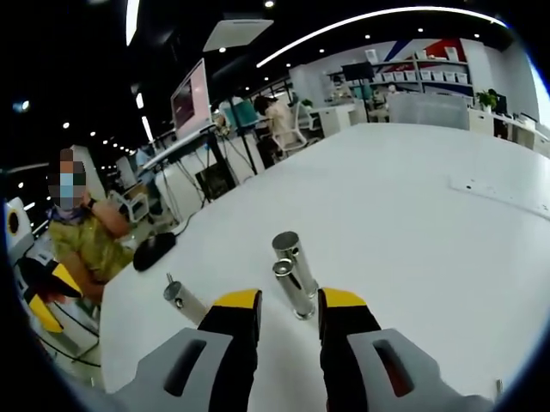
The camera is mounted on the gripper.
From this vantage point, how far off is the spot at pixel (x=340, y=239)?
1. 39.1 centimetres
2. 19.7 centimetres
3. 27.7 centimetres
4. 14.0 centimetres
2

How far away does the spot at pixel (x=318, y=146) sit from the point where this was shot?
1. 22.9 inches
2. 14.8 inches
1

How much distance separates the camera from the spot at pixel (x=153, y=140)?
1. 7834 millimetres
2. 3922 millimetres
2

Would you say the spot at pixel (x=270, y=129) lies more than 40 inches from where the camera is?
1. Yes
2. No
1

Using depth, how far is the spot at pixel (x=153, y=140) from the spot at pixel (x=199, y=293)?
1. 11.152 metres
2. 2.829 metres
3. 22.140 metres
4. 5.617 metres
4

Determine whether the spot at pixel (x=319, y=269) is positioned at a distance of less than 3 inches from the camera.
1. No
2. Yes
1

